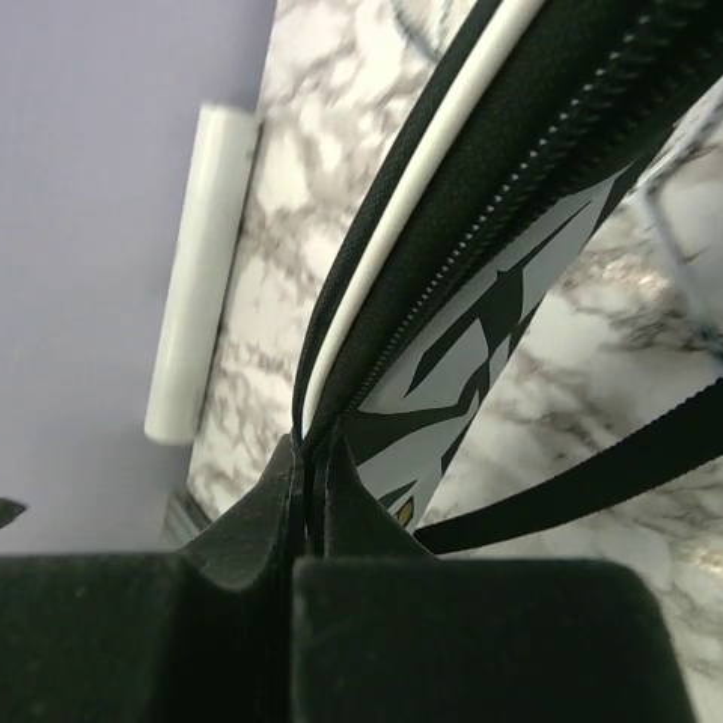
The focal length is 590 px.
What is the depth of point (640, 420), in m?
0.322
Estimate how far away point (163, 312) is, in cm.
71.8
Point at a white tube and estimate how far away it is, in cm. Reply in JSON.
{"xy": [225, 142], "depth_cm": 62.4}
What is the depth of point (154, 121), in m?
0.637
